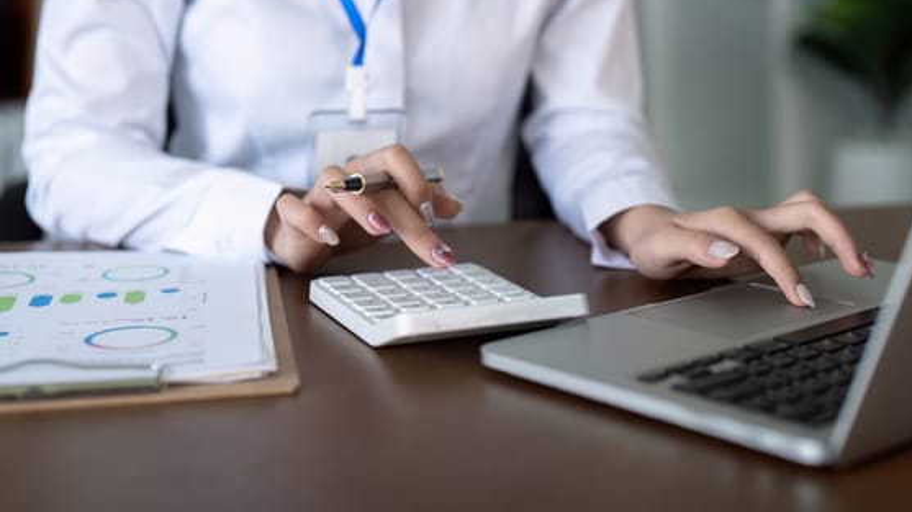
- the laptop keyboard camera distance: 1.08 m
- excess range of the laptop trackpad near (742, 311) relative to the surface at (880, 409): 0.26 m
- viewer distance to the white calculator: 1.23 m
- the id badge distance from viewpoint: 1.59 m
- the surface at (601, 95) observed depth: 1.78 m
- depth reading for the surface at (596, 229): 1.51 m
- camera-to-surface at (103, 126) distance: 1.61 m
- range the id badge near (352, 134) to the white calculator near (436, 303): 0.38 m
